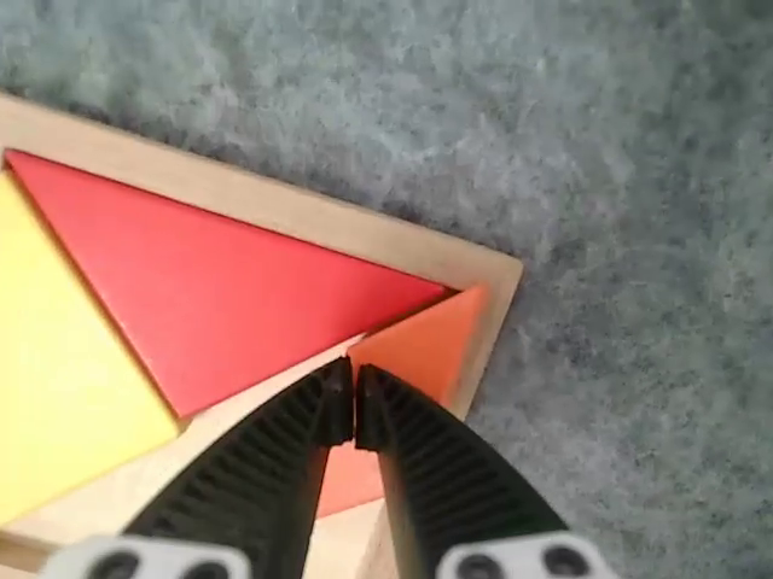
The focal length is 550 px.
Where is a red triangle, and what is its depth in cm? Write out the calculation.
Location: (221, 302)
Opposite edges: (168, 401), (226, 218)
Apparent span = √((226 - 168)² + (401 - 218)²) = 192 px
Real span ≈ 4.5 cm
Depth = focal length × real span / apparent span = 550 × 4.5 / 192 = 12.9 cm
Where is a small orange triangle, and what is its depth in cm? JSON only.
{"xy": [423, 349], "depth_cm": 12.0}
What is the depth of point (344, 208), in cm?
11.7
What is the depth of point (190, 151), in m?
0.124
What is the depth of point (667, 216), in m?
0.125
